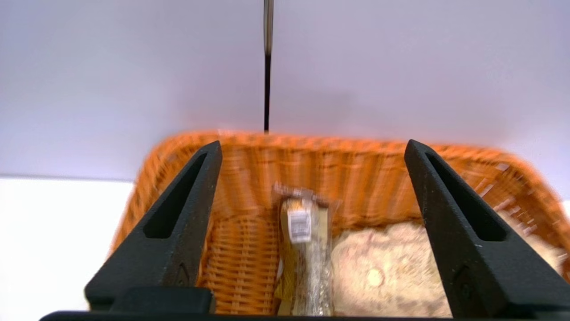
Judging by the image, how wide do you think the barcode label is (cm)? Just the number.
1.6
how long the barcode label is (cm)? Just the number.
2.4
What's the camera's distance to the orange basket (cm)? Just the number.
23.4
